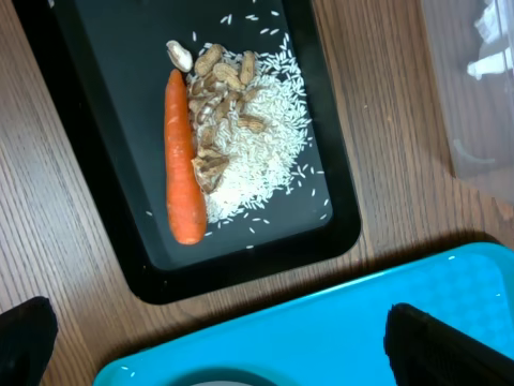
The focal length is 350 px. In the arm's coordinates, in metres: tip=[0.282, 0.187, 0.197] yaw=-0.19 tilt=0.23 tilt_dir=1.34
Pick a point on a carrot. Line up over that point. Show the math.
Carrot: at (185, 204)
Where the gripper would land: (219, 186)
Gap right in the image: about -0.025 m
Gap up in the image: about -0.014 m
Image right, in the arm's axes = (cos(yaw), sin(yaw)) = (cos(-0.19), sin(-0.19)) = (0.982, -0.189)
Image up, in the arm's axes = (-sin(yaw), cos(yaw)) = (0.189, 0.982)
Move = gap right * image right + gap up * image up = -0.025 * (0.982, -0.189) + (-0.014) * (0.189, 0.982) = (-0.027, -0.009) m
Goal = tip + move = (0.282, 0.187) + (-0.027, -0.009) = (0.255, 0.178) m
Length of the move = sqrt((-0.027)^2 + (-0.009)^2) = 0.028 m
Lined up before moving (within 0.02 m)? 0.028 >= 0.02, so no
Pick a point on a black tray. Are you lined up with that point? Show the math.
Black tray: at (97, 39)
Where the gripper would land: (219, 186)
Gap right in the image: about -0.094 m
Gap up in the image: about 0.109 m
Image right, in the arm's axes = (cos(yaw), sin(yaw)) = (cos(-0.19), sin(-0.19)) = (0.982, -0.189)
Image up, in the arm's axes = (-sin(yaw), cos(yaw)) = (0.189, 0.982)
Move = gap right * image right + gap up * image up = -0.094 * (0.982, -0.189) + 0.109 * (0.189, 0.982) = (-0.072, 0.125) m
Goal = tip + move = (0.282, 0.187) + (-0.072, 0.125) = (0.210, 0.312) m
Length of the move = sqrt((-0.072)^2 + 0.125^2) = 0.144 m
Lined up (within 0.02 m)? 0.144 >= 0.02, so no
